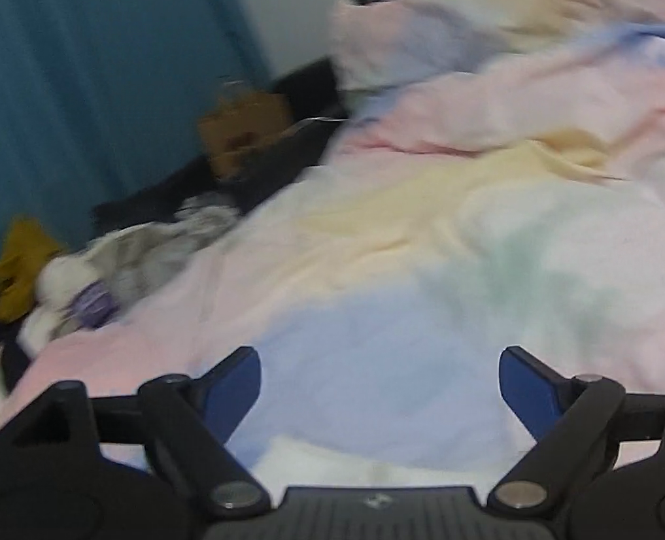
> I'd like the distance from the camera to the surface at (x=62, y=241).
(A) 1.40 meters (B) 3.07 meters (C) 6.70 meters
(A)
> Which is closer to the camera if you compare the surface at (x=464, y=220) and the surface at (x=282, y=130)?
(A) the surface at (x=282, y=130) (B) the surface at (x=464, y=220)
(B)
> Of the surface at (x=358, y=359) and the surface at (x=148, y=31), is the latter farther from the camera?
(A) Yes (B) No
(A)
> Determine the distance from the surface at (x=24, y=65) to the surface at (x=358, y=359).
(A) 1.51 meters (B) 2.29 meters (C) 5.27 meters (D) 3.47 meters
(A)
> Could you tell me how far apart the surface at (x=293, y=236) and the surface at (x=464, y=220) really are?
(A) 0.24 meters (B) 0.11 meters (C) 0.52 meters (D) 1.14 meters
(A)
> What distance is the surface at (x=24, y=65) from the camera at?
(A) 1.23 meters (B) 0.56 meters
(A)
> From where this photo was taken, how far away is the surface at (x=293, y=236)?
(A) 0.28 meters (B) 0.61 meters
(B)
